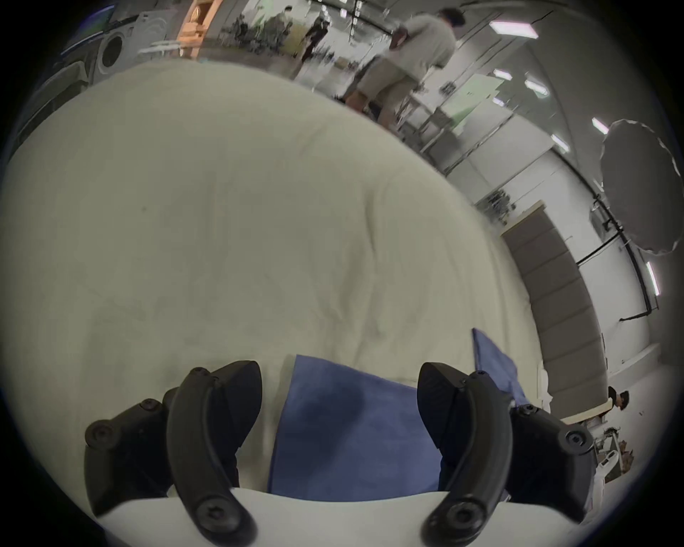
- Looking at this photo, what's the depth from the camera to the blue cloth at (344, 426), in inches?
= 4.3
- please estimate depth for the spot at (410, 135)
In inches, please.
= 136.1
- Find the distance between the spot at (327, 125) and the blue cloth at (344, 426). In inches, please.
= 18.3
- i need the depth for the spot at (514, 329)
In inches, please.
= 16.4
